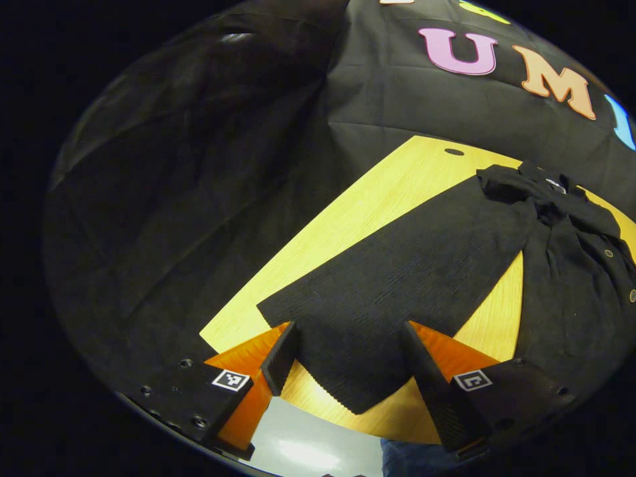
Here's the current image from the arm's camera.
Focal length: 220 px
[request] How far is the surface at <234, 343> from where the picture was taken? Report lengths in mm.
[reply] About 132 mm from the camera.
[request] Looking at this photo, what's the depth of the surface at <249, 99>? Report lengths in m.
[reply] 0.402 m from the camera.
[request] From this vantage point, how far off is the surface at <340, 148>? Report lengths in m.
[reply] It's 0.851 m away.
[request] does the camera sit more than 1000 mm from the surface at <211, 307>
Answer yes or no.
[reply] no
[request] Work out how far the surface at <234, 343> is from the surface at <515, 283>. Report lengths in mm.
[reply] Around 249 mm.
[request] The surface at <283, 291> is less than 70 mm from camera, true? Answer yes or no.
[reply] no
